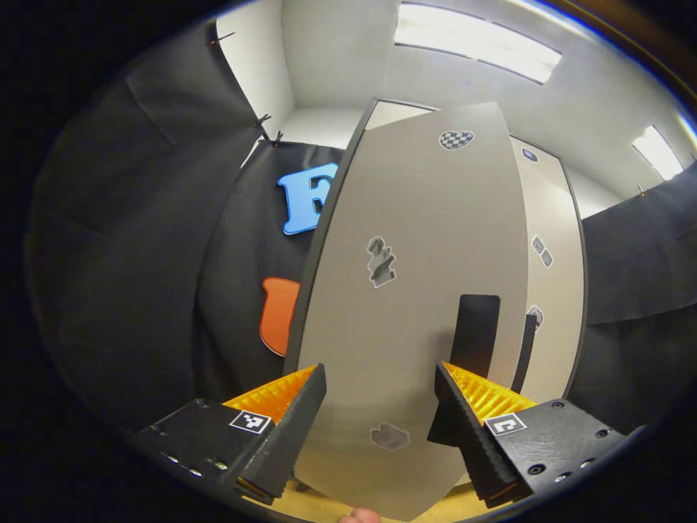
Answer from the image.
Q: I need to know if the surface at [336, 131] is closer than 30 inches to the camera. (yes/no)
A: No.
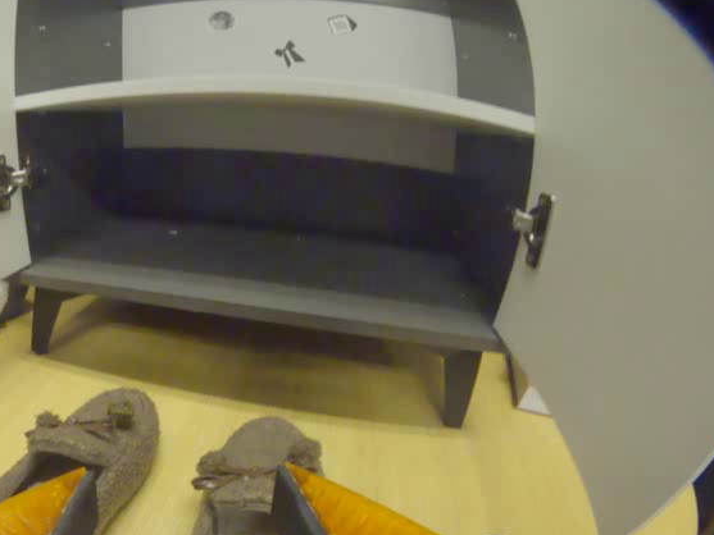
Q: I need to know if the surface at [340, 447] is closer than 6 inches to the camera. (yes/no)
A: No.
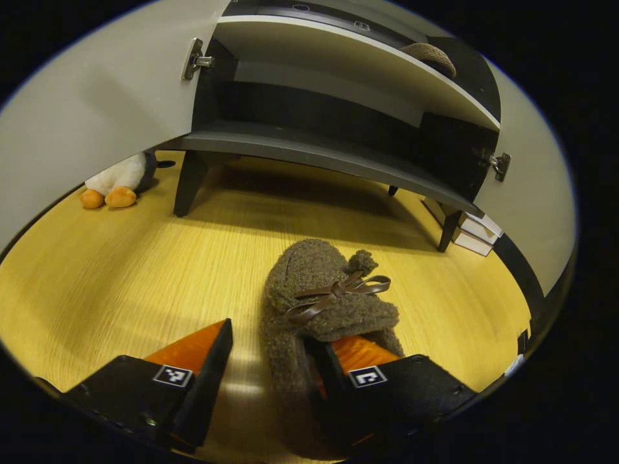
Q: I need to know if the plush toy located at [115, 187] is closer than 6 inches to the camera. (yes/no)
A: No.
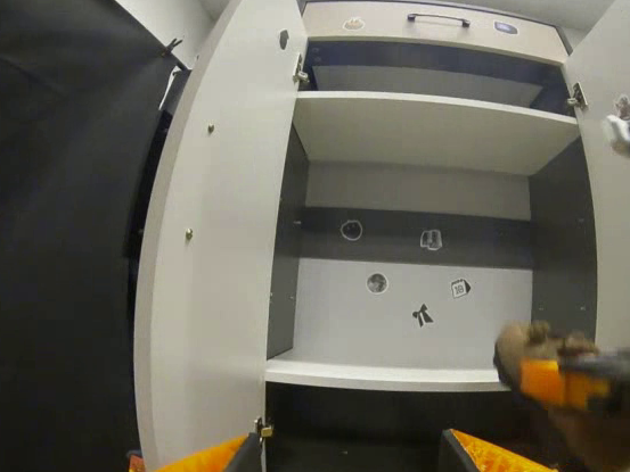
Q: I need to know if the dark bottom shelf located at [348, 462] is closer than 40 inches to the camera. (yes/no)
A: Yes.
